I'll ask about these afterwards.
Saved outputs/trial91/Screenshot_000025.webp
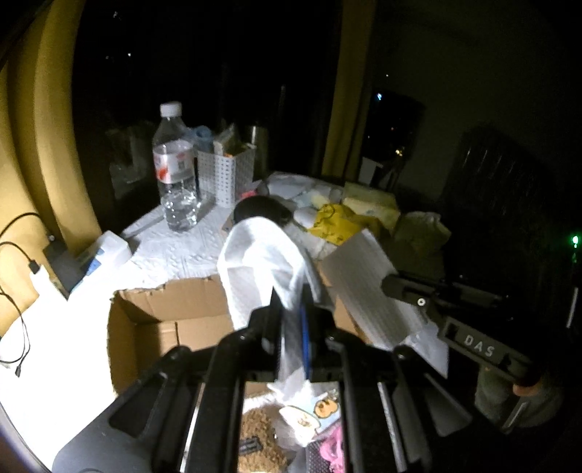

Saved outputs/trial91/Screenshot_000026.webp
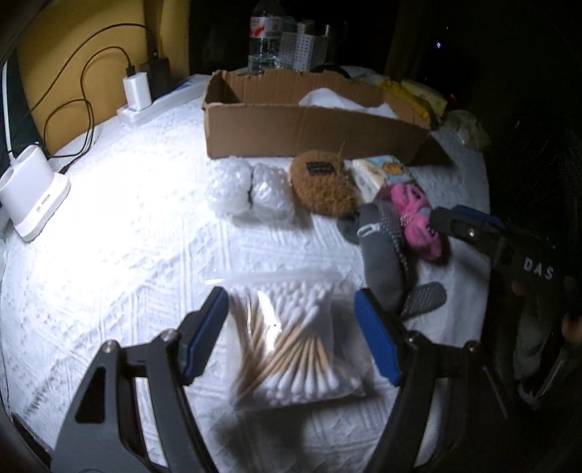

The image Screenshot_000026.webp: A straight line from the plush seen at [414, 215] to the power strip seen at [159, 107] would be 0.379 metres long.
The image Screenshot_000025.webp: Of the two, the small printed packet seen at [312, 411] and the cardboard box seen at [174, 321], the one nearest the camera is the small printed packet.
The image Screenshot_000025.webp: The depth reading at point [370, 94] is 0.729 metres.
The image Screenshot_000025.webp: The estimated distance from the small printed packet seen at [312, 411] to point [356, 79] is 0.872 metres.
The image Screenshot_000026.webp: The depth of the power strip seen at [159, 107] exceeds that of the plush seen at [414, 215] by 0.100 metres.
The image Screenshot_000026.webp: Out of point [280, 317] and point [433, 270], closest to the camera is point [280, 317].
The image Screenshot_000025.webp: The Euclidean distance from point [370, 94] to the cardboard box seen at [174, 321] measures 0.956 metres.
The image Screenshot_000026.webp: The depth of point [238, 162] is 0.169 metres.
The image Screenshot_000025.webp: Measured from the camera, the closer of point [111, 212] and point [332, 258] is point [332, 258].
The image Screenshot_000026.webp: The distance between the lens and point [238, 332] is 0.107 metres.
